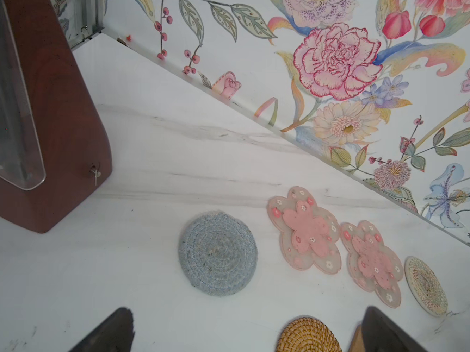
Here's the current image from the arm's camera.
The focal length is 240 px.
Operator: More than 7 cm wide: is that true of the grey woven coaster?
1) Yes
2) No
Robot: 1)
Operator: How much distance separates the camera from the grey woven coaster?
1) 60.3 cm
2) 31.4 cm
Robot: 2)
